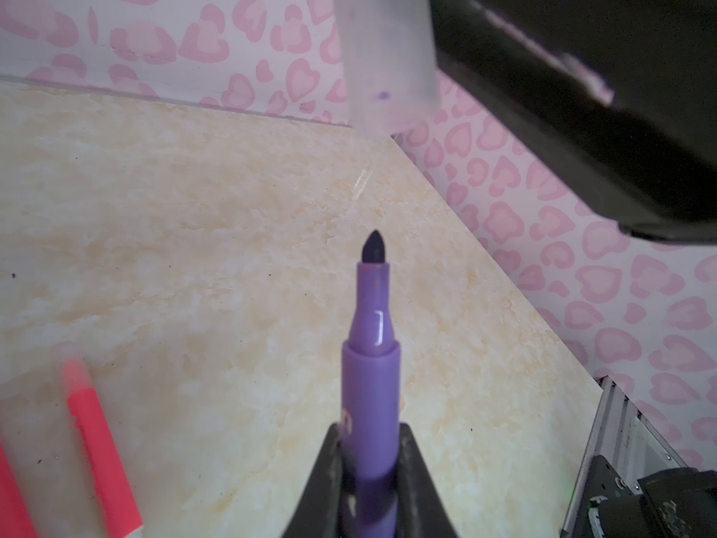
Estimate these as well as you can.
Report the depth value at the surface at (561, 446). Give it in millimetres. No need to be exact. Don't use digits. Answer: Four hundred twelve millimetres.
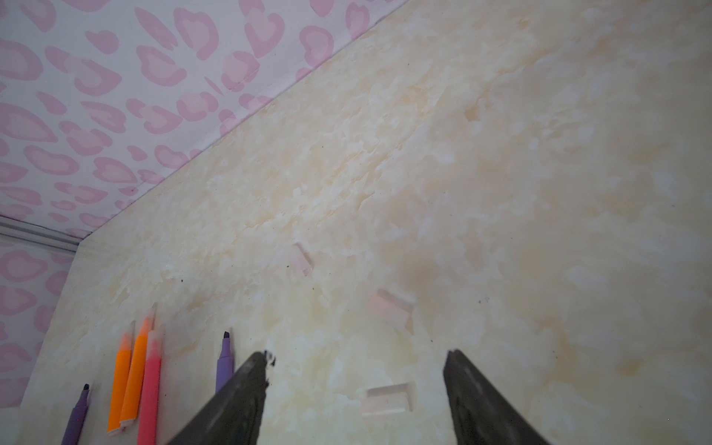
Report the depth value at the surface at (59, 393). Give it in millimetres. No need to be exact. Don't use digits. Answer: Four hundred twelve millimetres.
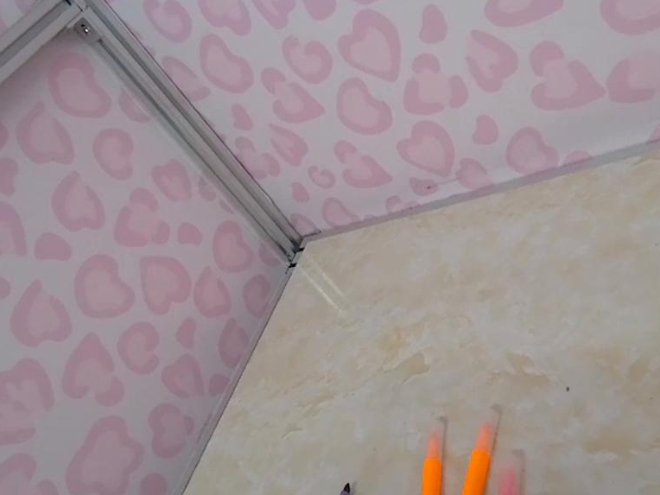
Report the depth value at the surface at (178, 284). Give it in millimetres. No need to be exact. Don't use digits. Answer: Seven hundred ninety-five millimetres.
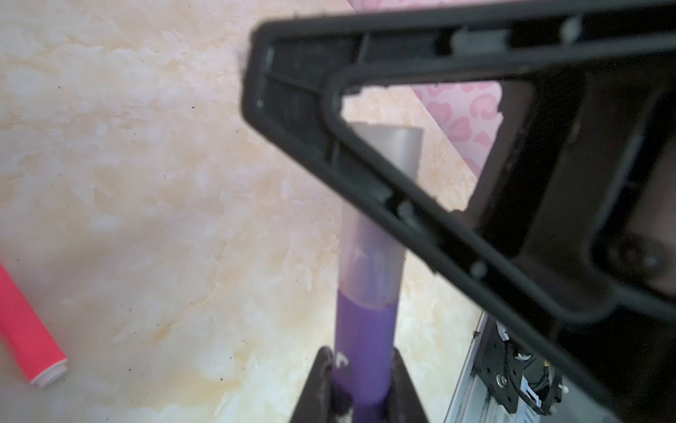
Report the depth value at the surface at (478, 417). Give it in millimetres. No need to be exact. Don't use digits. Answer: Three hundred thirty-nine millimetres.
